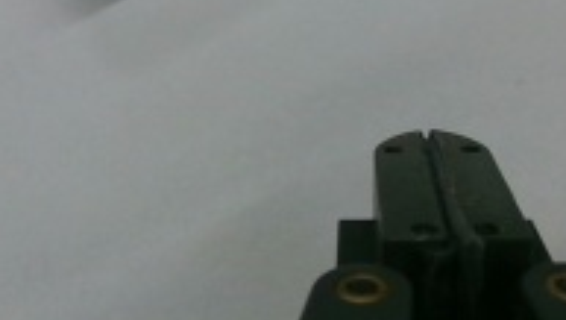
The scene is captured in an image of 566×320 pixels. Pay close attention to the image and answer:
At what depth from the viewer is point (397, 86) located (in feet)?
0.553

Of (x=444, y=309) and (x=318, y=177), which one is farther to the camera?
(x=318, y=177)

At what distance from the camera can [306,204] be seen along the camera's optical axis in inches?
6.29

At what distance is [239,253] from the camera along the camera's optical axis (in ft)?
0.519

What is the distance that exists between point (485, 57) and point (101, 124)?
10.8cm

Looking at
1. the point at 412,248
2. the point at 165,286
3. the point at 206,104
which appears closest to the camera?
the point at 412,248

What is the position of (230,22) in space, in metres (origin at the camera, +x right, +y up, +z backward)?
(-0.015, 0.041, -0.193)

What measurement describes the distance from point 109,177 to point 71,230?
0.64 inches

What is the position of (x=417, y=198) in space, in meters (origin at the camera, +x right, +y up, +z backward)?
(0.019, -0.005, -0.089)

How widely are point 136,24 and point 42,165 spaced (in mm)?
50

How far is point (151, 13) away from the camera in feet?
0.662

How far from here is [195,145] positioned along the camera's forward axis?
176 mm

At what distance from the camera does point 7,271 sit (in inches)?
6.77

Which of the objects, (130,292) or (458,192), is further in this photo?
(130,292)

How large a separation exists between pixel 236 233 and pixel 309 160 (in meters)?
0.026

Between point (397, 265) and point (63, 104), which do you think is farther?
point (63, 104)

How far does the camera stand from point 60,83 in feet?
0.648

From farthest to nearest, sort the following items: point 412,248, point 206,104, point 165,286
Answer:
point 206,104
point 165,286
point 412,248

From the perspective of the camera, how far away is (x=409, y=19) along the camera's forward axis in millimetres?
178

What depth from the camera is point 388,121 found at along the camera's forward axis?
0.539 feet

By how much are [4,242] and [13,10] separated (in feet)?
0.268

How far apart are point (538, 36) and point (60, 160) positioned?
0.443ft

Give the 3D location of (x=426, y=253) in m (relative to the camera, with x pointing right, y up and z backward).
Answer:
(0.018, -0.012, -0.079)
